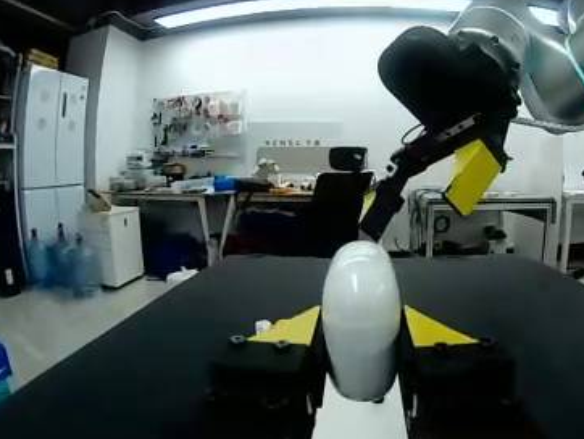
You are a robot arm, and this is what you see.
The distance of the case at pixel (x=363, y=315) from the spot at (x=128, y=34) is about 4.29 m.
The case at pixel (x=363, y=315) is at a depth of 0.10 m.
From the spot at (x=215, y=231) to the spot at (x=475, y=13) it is 3.10 m.
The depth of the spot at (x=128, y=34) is 3.24 m.
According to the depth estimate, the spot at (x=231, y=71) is 3.26 m from the camera.
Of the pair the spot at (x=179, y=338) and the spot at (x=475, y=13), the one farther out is the spot at (x=179, y=338).
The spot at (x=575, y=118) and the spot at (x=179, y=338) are 0.54 m apart.
